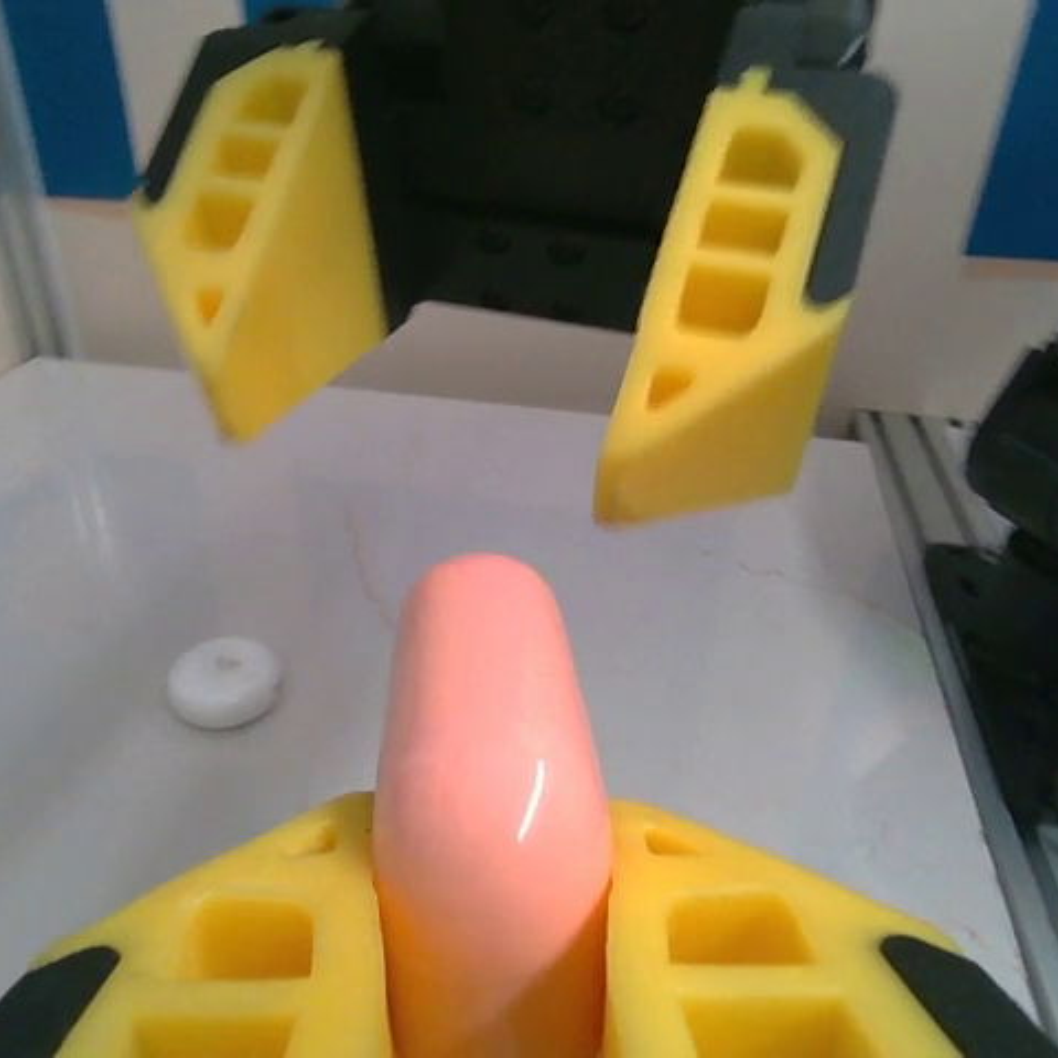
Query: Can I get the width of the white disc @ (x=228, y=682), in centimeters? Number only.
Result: 4.7
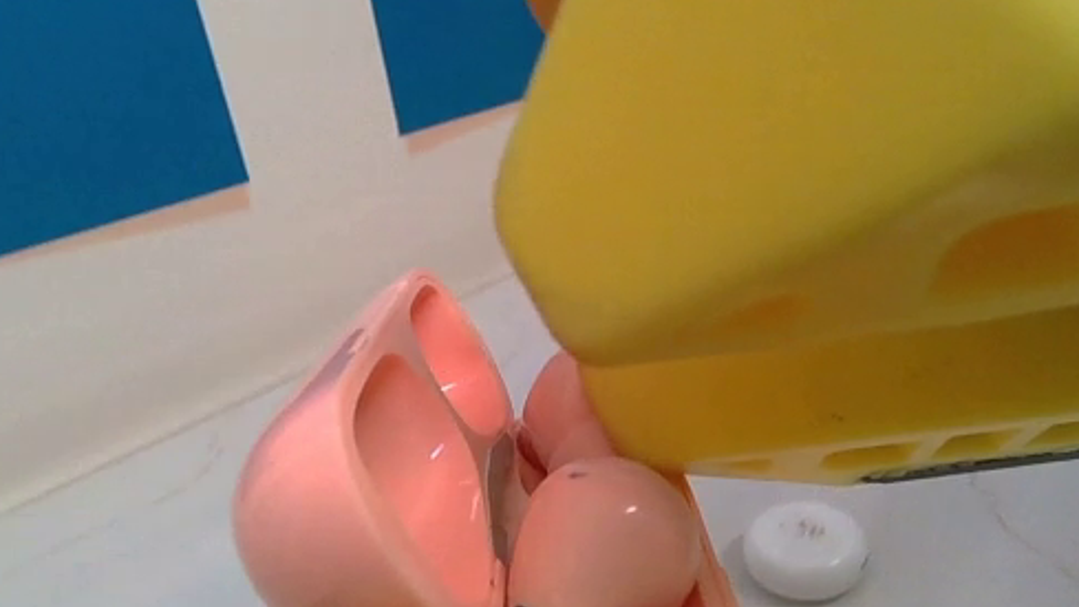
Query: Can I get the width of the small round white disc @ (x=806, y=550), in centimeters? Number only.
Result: 4.9
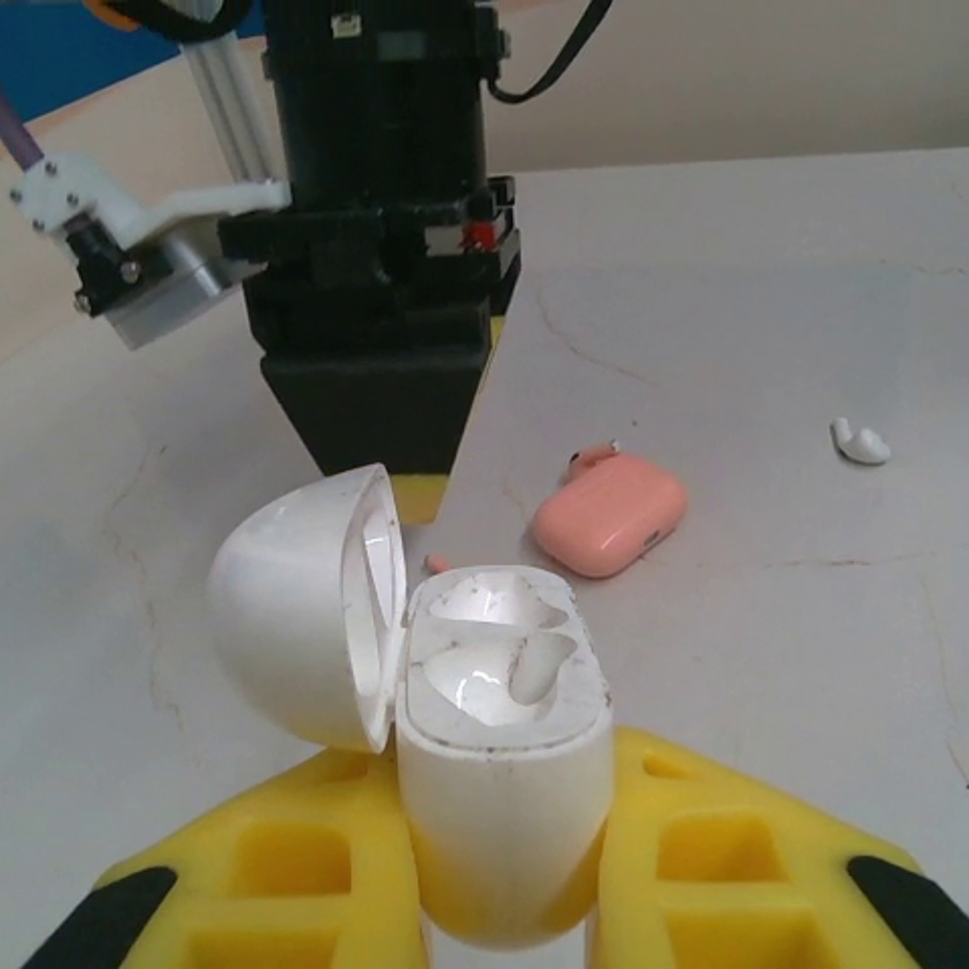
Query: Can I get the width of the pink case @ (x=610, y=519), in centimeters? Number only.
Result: 4.5
